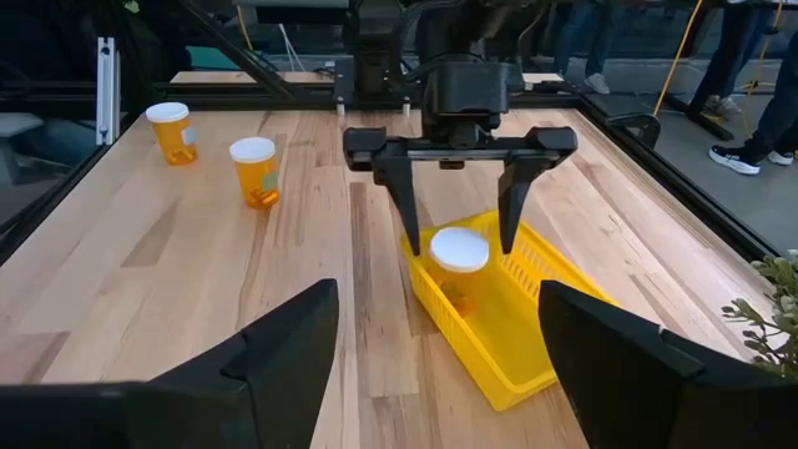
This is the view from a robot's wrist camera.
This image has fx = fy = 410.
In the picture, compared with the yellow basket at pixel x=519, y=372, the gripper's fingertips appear higher.
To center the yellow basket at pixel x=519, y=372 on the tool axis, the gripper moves 7.5 cm right and 15.5 cm down.
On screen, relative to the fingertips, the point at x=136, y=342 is lower.
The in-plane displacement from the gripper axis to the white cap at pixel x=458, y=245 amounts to 2.9 cm right and 6.8 cm down.
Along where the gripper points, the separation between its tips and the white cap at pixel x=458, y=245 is 19.2 cm.
